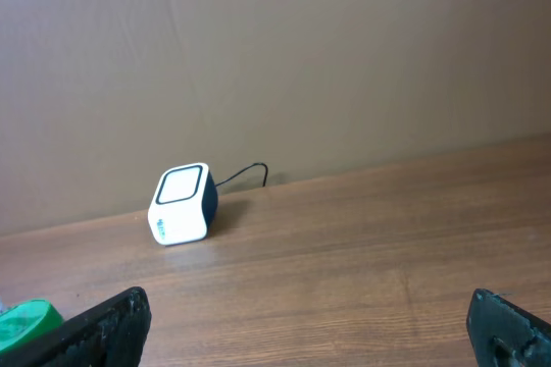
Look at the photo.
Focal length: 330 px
Up or down in image to aim the gripper at the green-lidded jar at (32,317): down
jaw tips to the green-lidded jar at (32,317) forward along the approach axis: 14.3 cm
